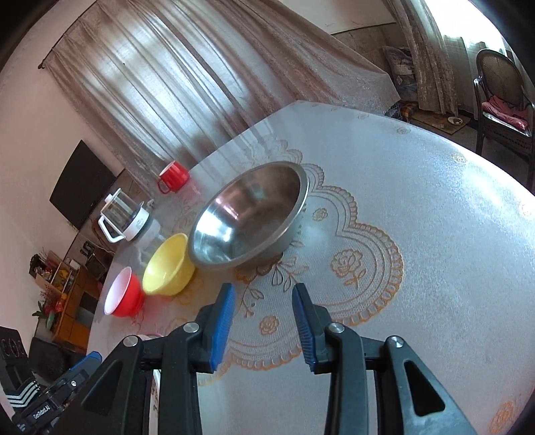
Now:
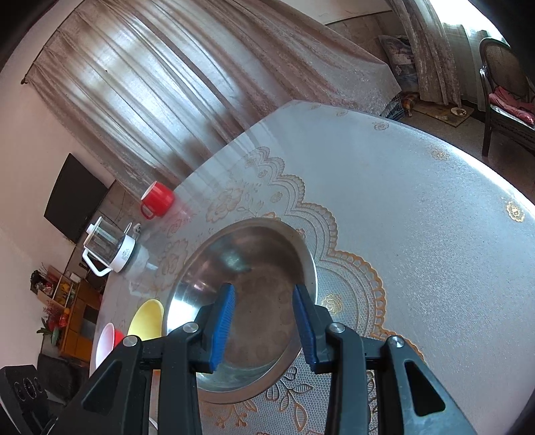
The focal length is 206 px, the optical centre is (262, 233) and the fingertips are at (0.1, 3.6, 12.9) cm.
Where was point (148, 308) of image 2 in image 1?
[170, 244]
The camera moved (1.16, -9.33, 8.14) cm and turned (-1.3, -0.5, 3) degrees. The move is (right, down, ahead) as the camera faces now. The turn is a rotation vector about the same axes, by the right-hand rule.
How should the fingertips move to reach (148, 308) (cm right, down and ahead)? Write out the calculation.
Match in image 1: (170, 244)
Lens distortion: too large to triangulate
Depth by eye ≈ 26.2 cm
Right of the camera ≈ -17.3 cm
Down from the camera ≈ 11.4 cm
Offset = (right, down, depth) - fingertips = (-17.3, 11.4, 26.2) - (0.1, 3.6, 12.9) = (-17.4, 7.8, 13.3) cm
Would closing now pinch that exact spot? no
